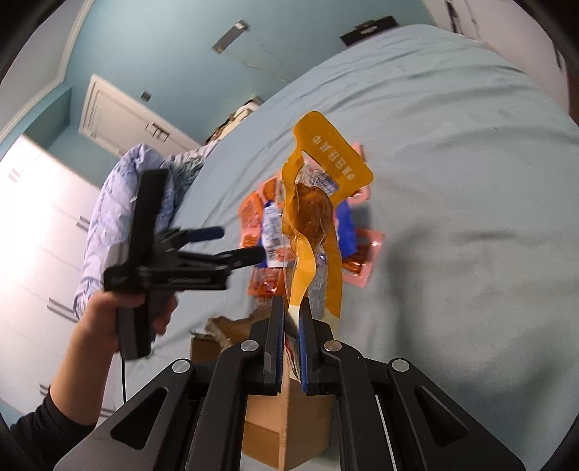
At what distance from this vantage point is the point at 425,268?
176 millimetres

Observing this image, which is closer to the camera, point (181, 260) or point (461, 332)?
point (461, 332)

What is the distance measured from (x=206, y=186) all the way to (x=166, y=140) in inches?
64.40

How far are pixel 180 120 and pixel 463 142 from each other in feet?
7.157

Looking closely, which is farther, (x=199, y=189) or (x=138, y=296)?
(x=199, y=189)

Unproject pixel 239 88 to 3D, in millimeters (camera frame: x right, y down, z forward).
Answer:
(-407, -1267, 1493)

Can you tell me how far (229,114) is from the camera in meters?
1.704

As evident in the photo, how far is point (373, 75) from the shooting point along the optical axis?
0.368 meters

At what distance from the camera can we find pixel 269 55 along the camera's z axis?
1.246m

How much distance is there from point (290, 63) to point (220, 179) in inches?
52.52

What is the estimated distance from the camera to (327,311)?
13.0 centimetres

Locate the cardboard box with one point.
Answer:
(286, 431)

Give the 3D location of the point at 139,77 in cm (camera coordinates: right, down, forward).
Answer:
(-129.4, -143.9, 122.0)

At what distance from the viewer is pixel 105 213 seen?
70.1 cm

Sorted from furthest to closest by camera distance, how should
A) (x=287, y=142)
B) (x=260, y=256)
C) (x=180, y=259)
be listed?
(x=287, y=142) > (x=260, y=256) > (x=180, y=259)

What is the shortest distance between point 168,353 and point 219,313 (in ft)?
0.731

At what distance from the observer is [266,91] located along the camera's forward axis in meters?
1.527

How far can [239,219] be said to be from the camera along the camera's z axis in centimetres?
44.9
